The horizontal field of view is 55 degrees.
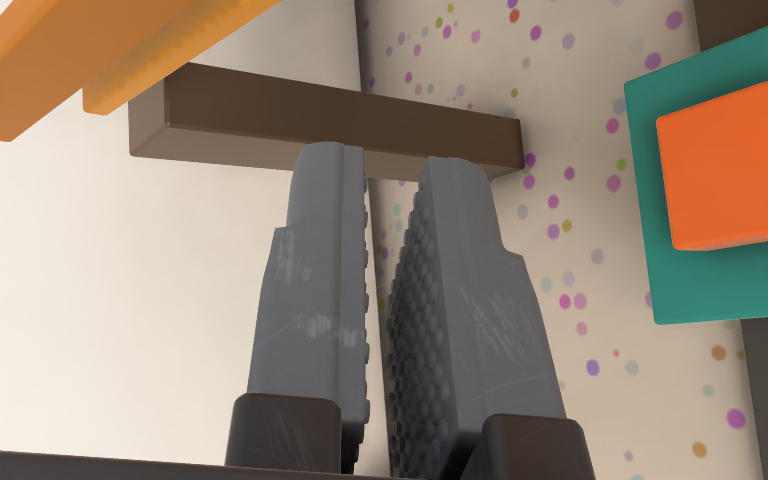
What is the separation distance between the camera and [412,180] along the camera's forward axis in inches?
16.87

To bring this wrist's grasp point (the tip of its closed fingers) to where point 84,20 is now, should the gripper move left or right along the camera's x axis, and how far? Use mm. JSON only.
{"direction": "left", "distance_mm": 72}

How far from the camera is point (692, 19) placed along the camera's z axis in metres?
0.338

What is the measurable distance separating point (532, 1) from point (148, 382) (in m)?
0.308

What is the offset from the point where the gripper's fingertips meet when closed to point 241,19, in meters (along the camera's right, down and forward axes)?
(-0.039, -0.062, 0.077)

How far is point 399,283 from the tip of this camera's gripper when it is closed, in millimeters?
10

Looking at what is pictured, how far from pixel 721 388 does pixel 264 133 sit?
9.10 inches

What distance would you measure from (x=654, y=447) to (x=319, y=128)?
0.220 meters

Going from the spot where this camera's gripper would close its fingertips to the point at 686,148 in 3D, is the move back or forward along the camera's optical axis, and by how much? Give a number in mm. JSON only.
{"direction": "forward", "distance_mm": 97}

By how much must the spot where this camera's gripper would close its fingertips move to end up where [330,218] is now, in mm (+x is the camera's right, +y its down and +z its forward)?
(-6, -2, -29)

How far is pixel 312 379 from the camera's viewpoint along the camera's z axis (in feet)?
0.267

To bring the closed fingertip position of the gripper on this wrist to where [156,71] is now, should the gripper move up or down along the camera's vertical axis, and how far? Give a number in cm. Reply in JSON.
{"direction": "up", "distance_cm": 5.4}

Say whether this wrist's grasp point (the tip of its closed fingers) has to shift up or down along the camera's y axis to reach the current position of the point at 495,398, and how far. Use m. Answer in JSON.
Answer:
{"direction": "down", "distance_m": 0.019}

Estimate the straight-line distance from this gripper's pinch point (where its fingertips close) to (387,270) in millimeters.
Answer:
395

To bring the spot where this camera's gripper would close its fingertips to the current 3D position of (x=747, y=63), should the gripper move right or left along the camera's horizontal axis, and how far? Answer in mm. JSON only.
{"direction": "right", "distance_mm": 117}

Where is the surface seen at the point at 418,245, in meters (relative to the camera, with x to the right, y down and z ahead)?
(0.006, 0.001, 0.118)

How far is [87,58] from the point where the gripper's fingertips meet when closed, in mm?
116

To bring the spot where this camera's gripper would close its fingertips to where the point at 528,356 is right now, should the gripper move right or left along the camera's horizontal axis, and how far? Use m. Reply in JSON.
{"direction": "right", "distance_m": 0.019}

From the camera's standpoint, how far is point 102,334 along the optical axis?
1.322 ft

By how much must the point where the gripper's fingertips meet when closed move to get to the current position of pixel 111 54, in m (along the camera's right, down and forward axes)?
(-0.073, -0.049, 0.067)
